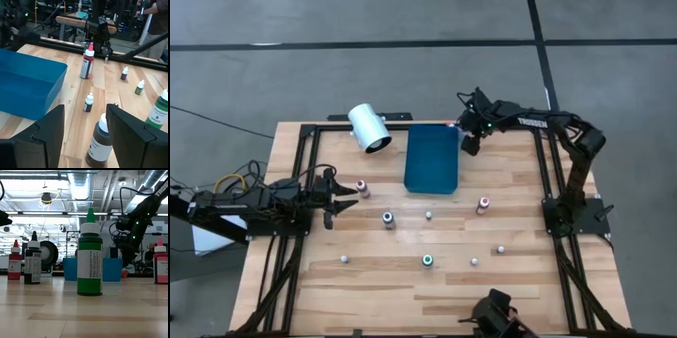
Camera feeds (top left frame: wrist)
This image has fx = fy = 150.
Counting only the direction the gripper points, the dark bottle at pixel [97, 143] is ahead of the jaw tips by 8.2 cm.
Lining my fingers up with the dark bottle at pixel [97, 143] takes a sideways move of 2.6 cm right.
